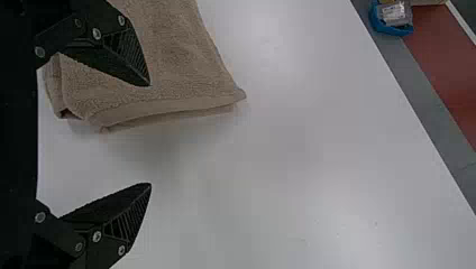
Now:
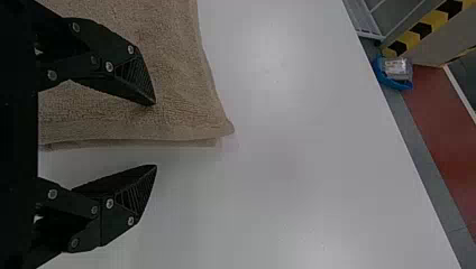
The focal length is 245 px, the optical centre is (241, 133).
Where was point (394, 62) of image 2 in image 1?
[392, 7]
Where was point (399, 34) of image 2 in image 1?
out of view
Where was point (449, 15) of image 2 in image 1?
out of view
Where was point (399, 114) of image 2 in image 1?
[402, 61]
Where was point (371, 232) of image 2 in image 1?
[375, 165]
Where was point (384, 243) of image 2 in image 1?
[388, 172]
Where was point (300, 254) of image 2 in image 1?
[317, 189]
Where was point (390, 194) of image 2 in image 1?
[389, 131]
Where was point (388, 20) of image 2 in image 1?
out of view
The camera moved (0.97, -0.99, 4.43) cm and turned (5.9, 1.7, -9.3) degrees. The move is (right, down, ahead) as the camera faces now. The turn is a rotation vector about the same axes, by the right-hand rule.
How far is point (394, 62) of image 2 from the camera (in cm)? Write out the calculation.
In image 1: (392, 7)
Lens distortion: small
Without the rotation = (392, 7) rotated by (-5.9, -1.7, 9.3) degrees = (392, 63)
Disparity in x = 392 - 394 = -2 px, too small to triangulate
Estimated depth ≈ 180.6 cm
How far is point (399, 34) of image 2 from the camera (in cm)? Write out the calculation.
In image 1: out of view, so can't triangulate
Estimated depth ≈ 187.5 cm
